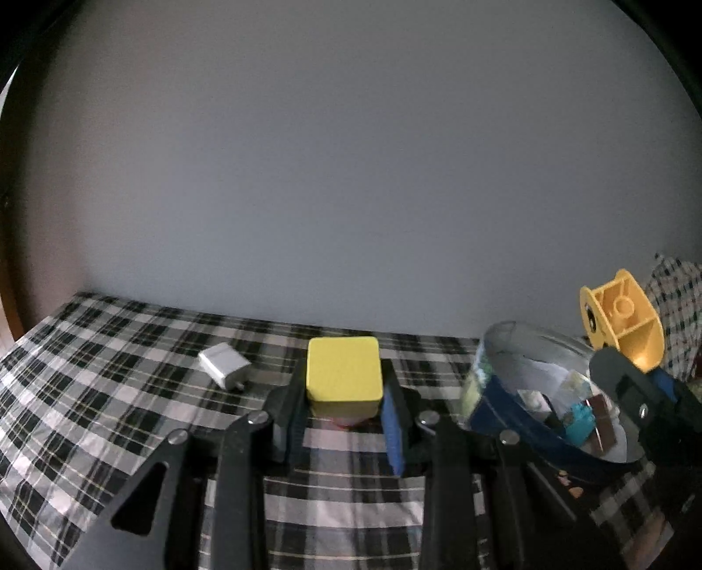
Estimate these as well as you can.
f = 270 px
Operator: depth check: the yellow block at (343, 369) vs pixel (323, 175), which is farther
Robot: pixel (323, 175)
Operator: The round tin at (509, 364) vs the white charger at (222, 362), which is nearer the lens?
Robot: the white charger
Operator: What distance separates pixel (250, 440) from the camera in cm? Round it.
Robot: 7 centimeters
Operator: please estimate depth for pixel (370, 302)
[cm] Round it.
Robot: 37 centimeters
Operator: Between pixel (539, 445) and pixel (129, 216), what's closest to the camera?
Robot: pixel (539, 445)
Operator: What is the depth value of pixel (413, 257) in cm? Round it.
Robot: 35 centimeters
